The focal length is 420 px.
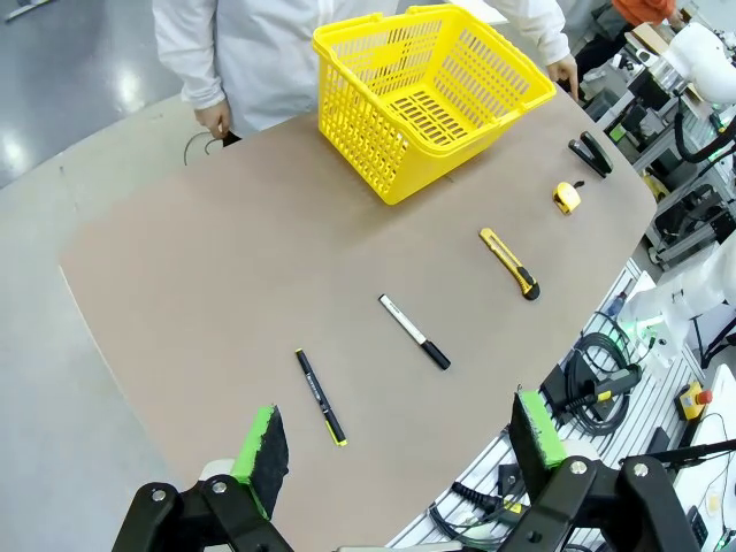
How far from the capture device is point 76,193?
1374 mm

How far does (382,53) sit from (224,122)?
0.382m

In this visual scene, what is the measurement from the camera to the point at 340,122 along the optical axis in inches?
23.04

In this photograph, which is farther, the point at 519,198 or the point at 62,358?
the point at 62,358

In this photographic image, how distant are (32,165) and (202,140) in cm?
83.2

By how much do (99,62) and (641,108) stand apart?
6.068ft

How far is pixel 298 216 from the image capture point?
0.596 metres

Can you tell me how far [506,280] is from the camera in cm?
65.7

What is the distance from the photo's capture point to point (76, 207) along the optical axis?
53.30 inches

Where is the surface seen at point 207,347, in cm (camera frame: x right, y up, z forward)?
(-20.1, -8.5, 49.4)

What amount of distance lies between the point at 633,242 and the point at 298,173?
73.4 cm

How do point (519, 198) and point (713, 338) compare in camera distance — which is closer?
point (519, 198)

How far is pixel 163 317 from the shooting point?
0.491m

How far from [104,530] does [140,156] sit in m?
1.435

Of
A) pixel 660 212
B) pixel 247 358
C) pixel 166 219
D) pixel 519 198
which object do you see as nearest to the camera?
pixel 247 358

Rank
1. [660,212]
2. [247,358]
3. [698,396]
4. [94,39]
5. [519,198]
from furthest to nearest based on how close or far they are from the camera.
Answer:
[660,212], [94,39], [698,396], [519,198], [247,358]

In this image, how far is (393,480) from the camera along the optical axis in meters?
0.493

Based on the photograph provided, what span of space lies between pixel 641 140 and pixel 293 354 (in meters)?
3.063

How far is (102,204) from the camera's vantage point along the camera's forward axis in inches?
54.84

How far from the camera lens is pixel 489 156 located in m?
0.757

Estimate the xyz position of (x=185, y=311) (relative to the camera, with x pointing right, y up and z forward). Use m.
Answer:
(-0.234, -0.040, 0.503)

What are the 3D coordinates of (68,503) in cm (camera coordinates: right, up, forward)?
(-97.9, -73.0, 96.7)

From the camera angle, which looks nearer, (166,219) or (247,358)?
(247,358)
